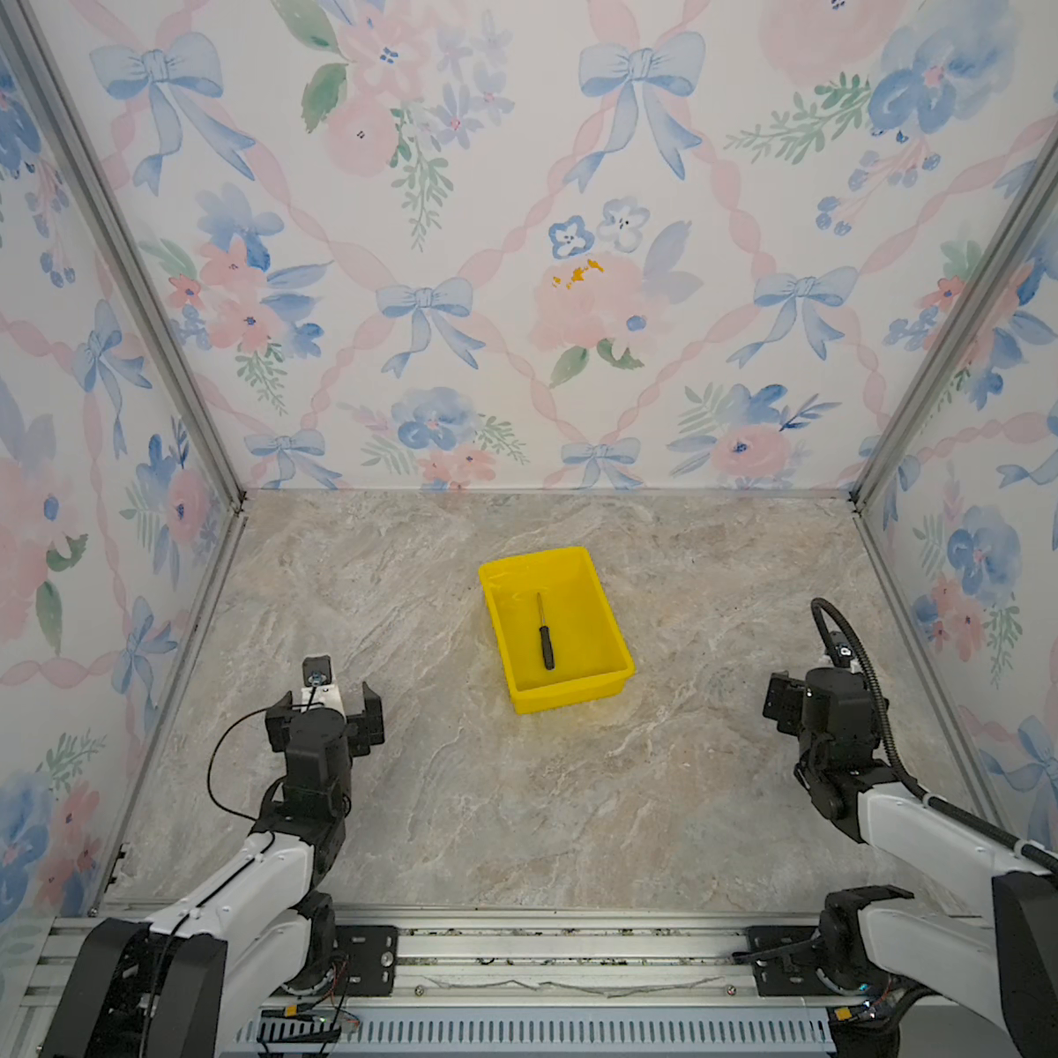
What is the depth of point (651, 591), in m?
1.092
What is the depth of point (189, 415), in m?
1.079
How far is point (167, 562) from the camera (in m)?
1.056
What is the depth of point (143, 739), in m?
0.982
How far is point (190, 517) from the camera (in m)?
1.131
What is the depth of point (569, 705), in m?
0.955
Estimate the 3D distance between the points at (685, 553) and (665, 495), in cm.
13.7
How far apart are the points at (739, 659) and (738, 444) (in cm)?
40.2
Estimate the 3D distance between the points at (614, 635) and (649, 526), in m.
0.302
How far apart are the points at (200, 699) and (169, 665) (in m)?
0.133
